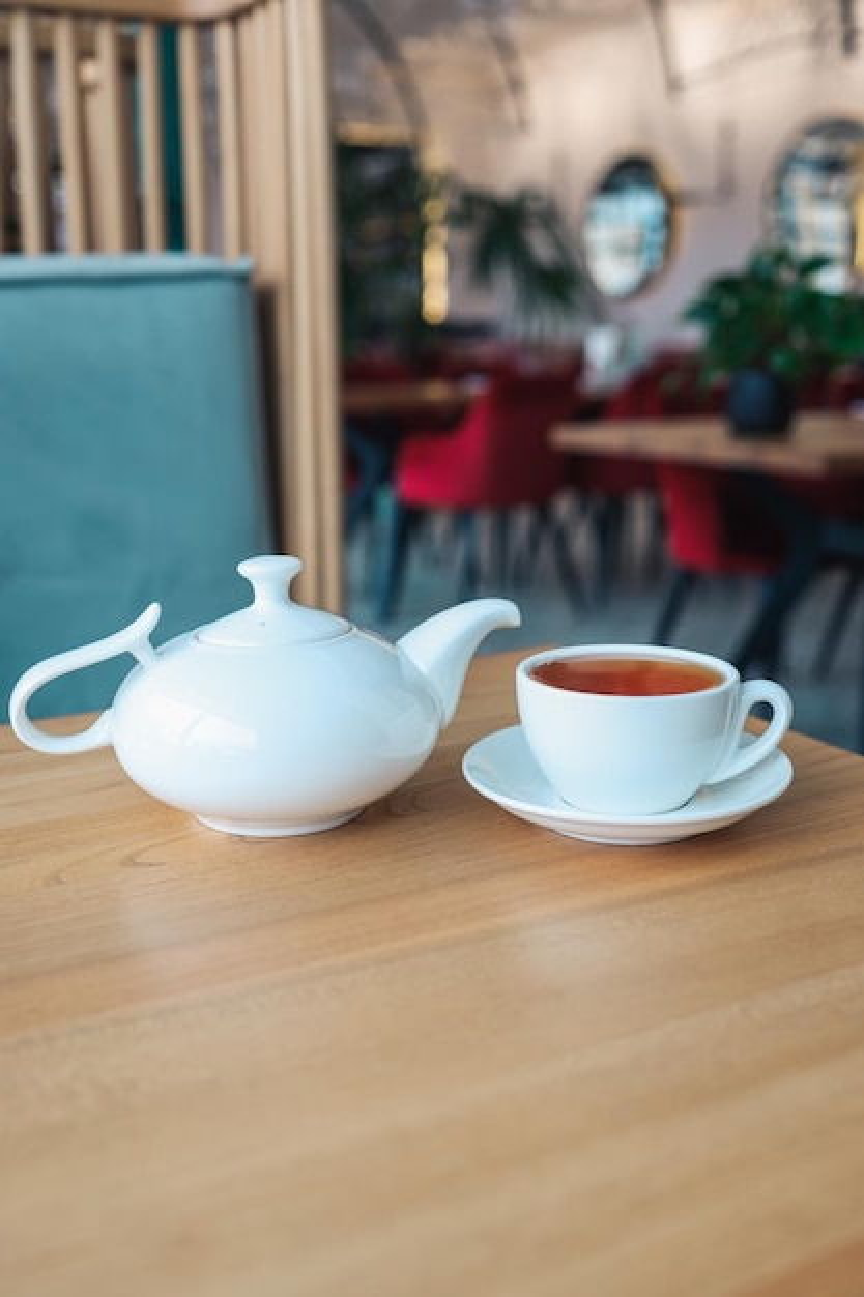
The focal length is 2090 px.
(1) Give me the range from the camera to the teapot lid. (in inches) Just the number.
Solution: 39.7
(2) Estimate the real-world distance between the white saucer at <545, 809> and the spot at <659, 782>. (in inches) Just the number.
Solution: 2.1
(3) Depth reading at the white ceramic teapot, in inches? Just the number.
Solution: 38.0
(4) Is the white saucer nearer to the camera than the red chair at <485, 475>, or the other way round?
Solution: white saucer
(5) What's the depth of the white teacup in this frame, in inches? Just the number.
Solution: 37.7
